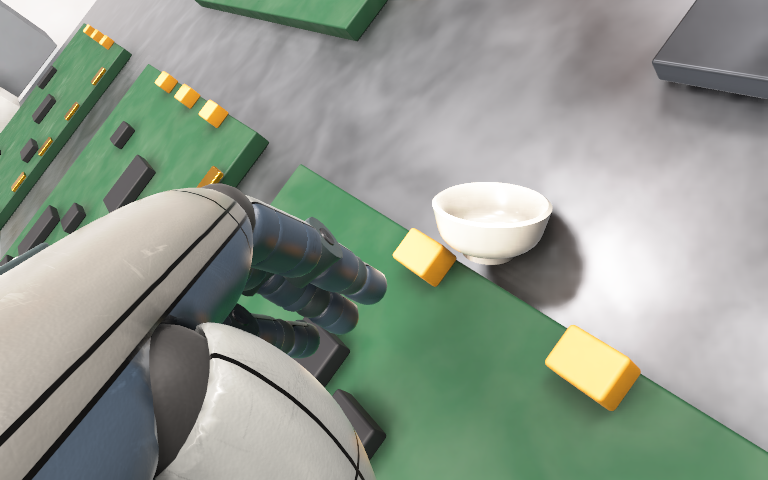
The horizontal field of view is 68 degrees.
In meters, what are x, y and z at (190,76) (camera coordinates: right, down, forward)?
(-0.259, -0.218, 0.762)

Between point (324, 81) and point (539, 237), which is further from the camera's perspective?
point (324, 81)

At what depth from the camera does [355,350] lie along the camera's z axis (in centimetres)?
31.6

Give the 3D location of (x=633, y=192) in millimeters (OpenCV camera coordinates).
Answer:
(121, -23, 277)

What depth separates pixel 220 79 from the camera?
0.69 m

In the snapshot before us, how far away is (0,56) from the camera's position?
151.4 centimetres

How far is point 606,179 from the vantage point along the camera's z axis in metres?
0.29

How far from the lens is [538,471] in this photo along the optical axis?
225 millimetres

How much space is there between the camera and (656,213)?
0.868 feet

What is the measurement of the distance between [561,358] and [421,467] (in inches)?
3.30

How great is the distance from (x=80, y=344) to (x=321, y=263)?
0.334 feet

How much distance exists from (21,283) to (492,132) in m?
0.31

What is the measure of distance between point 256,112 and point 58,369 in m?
0.55

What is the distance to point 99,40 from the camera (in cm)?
114.2

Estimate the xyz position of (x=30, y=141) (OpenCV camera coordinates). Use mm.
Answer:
(-651, -181, 1050)

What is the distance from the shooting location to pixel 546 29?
371mm

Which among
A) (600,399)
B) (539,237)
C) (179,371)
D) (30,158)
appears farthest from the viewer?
(30,158)

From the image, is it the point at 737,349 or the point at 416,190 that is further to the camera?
the point at 416,190

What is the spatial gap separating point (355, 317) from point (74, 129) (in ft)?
3.22

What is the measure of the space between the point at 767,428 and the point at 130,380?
0.713 feet

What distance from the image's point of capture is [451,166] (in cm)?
36.5

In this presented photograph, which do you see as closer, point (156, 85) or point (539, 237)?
point (539, 237)

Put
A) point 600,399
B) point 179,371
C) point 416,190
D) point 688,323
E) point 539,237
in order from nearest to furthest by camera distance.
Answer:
point 179,371
point 600,399
point 688,323
point 539,237
point 416,190
